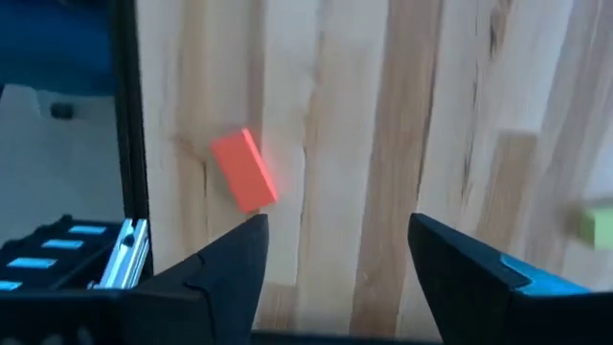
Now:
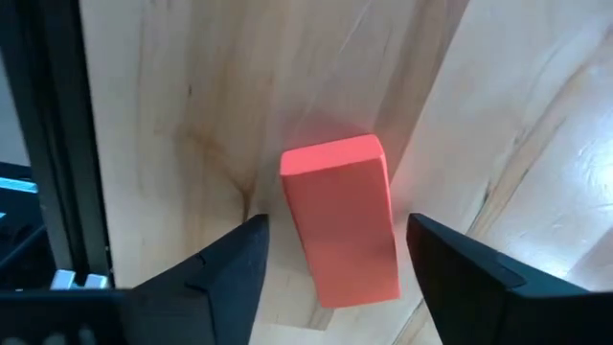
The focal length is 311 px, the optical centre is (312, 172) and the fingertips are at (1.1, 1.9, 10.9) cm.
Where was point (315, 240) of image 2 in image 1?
[231, 174]
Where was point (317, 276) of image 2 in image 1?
[236, 193]
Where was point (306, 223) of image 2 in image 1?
[226, 169]
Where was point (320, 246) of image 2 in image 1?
[234, 177]
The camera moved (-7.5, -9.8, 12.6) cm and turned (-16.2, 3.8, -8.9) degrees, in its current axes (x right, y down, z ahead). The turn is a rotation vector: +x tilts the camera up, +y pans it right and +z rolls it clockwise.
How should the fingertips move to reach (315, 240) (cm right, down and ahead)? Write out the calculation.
Match in image 1: (231, 174)
Lens distortion: small
With the camera's turn undone = (231, 174) rotated by (16.2, -3.8, 8.9) degrees = (212, 68)
Parallax in y = 68 − 240 = -172 px
Pixels from centre = 68 − 172 = -104 px
Depth = (focal length × move down − pixels from centre × move ahead) ÷ parallax = (311 × (-9.8) − (-104) × 12.6) ÷ (-172) = (-3047.8 − (-1310.4)) ÷ (-172) = -1737.4 ÷ (-172) = 10.1 cm
Right of the camera = (x − centre x) × depth ÷ focal length = (315 − 312) × 10.1 ÷ 311 = 0.1 cm
Down from the camera = (y − centre y) × depth ÷ focal length = (240 − 172) × 10.1 ÷ 311 = 2.2 cm
Offset = (right, down, depth) − fingertips = (0.1, 2.2, 10.1) − (1.1, 1.9, 10.9) = (-1.0, 0.3, -0.8) cm
Would the fingertips close on that exact spot? yes
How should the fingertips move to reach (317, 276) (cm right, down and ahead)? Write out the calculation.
Match in image 1: (236, 193)
Lens distortion: small
With the camera's turn undone = (236, 193) rotated by (16.2, -3.8, 8.9) degrees = (216, 89)
Parallax in y = 89 − 276 = -187 px
Pixels from centre = 89 − 172 = -83 px
Depth = (focal length × move down − pixels from centre × move ahead) ÷ parallax = (311 × (-9.8) − (-83) × 12.6) ÷ (-187) = (-3047.8 − (-1045.8)) ÷ (-187) = -2002 ÷ (-187) = 10.7 cm
Right of the camera = (x − centre x) × depth ÷ focal length = (317 − 312) × 10.7 ÷ 311 = 0.2 cm
Down from the camera = (y − centre y) × depth ÷ focal length = (276 − 172) × 10.7 ÷ 311 = 3.6 cm
Offset = (right, down, depth) − fingertips = (0.2, 3.6, 10.7) − (1.1, 1.9, 10.9) = (-0.9, 1.7, -0.2) cm
Would the fingertips close on that exact spot? maybe
